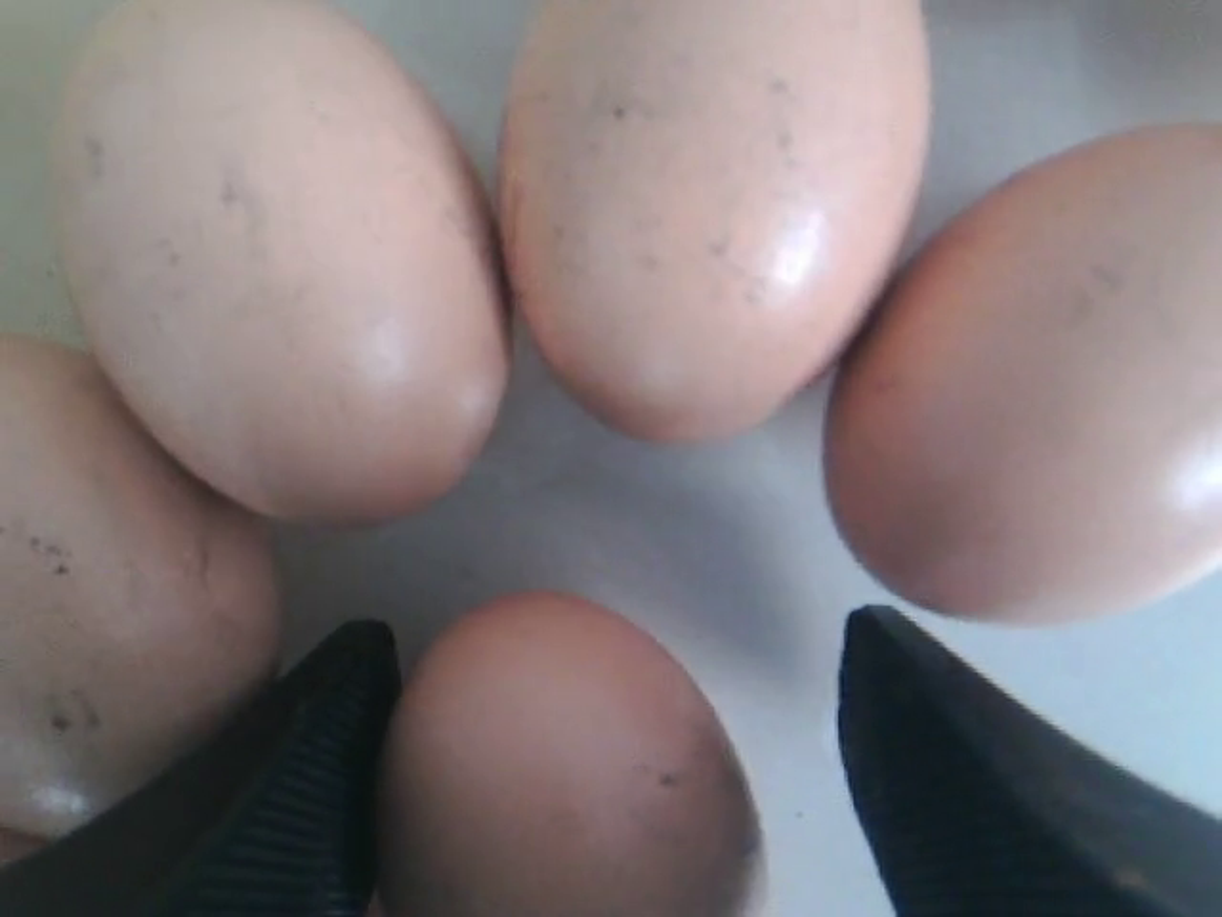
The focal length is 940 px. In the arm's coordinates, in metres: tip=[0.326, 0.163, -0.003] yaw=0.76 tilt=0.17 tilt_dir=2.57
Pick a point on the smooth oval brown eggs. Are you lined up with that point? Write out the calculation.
Smooth oval brown eggs: pixel (564, 767)
Spot straight below the gripper: (620, 685)
Offset right in the picture ≈ -0.005 m
Offset up in the picture ≈ 0.009 m (as if seen from straight overhead; perspective puts the point's pixel below the landing spot)
Picture right, in the arm's axes = (cos(yaw), sin(yaw)) = (cos(0.76), sin(0.76)) = (0.725, 0.689)
Picture up, in the arm's axes = (-sin(yaw), cos(yaw)) = (-0.689, 0.725)
Move = offset right × picture right + offset up × picture up = -0.005 × (0.725, 0.689) + 0.009 × (-0.689, 0.725) = (-0.010, 0.003) m
New position = tip + move = (0.326, 0.163) + (-0.010, 0.003) = (0.316, 0.166) m
Distance to move = √((-0.010)² + 0.003²) = 0.010 m
Lined up (within 0.02 m)? 0.010 < 0.02, so yes
